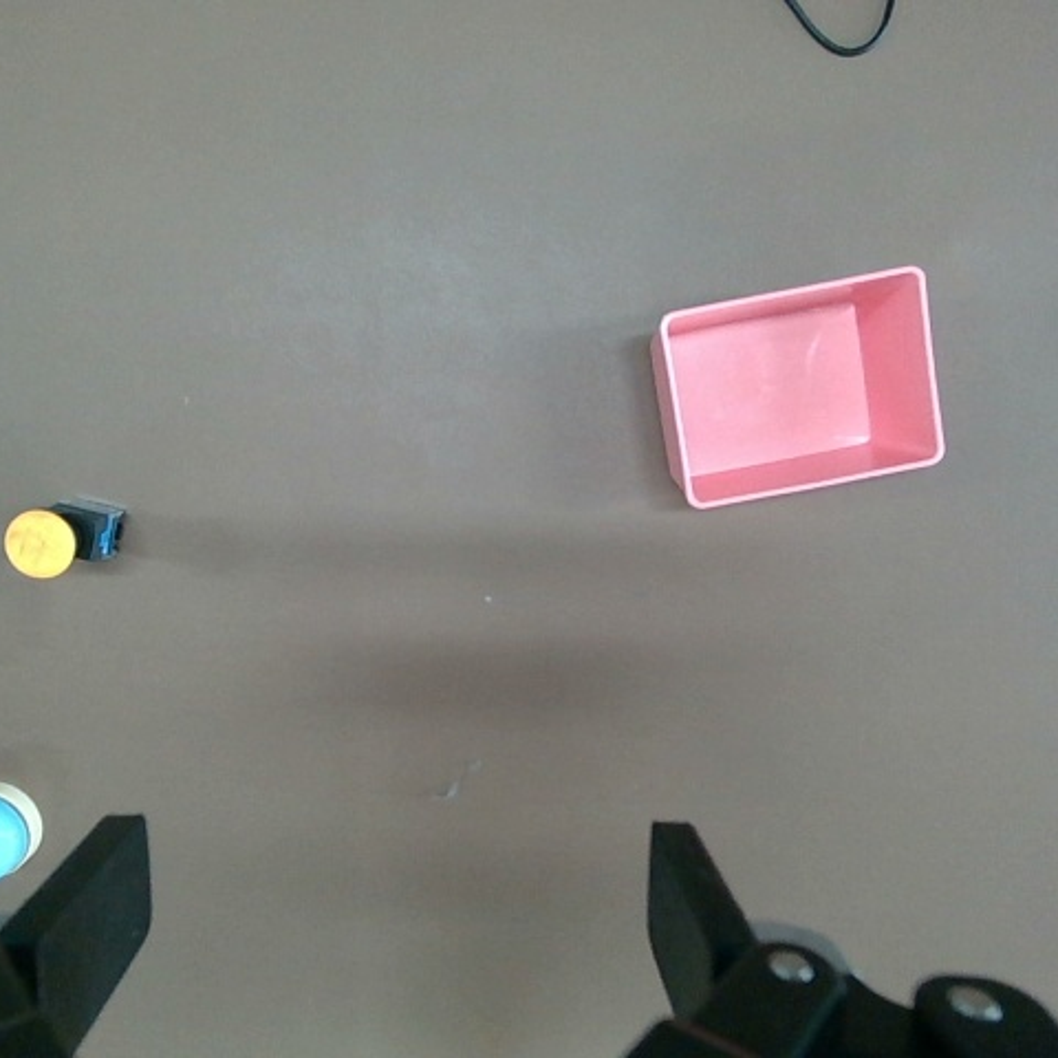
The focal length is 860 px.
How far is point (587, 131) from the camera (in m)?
0.51
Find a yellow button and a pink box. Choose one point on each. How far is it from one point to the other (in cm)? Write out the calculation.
Yellow button: at (40, 541), depth ≈ 47.4 cm
Pink box: at (794, 391), depth ≈ 53.0 cm
Offset in the image plane ≈ 45.2 cm
Depth offset = 53.0 − 47.4 = 5.6 cm
Total distance = √(offset in the image plane² + depth offset²) = √(45.2² + 5.6²) = 45.5 cm
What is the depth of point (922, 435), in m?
0.49
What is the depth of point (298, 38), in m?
0.50
